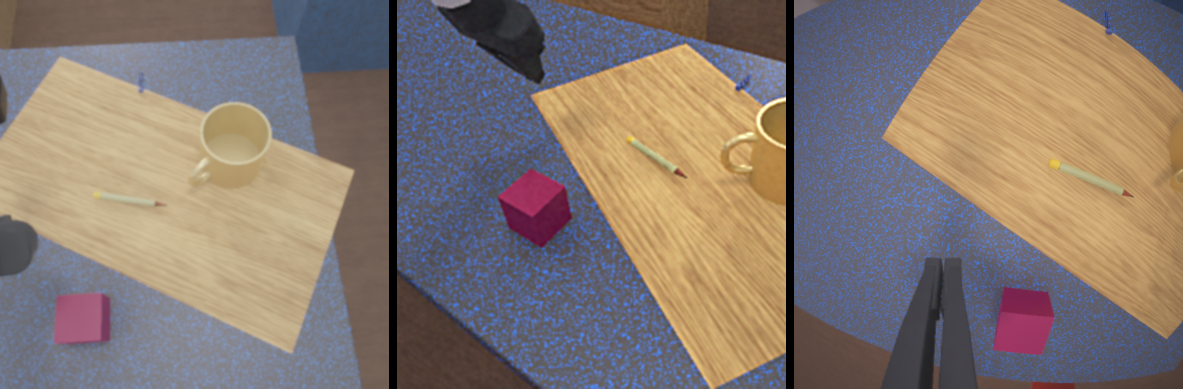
Tell me the distance between the camera and the surface at (863, 50). Answer in a sentence. -> The distance from the camera to the surface at (863, 50) is 9.6 inches.
How far does the bolt located at (1107, 25) lie from the point of view of this shot? Answer in a sentence. -> The bolt located at (1107, 25) lies at roughly 8.1 inches from the camera.
How far does the camera sit from the block located at (1023, 321)? Answer in a sentence. -> The block located at (1023, 321) has a depth from the camera of 7.9 inches.
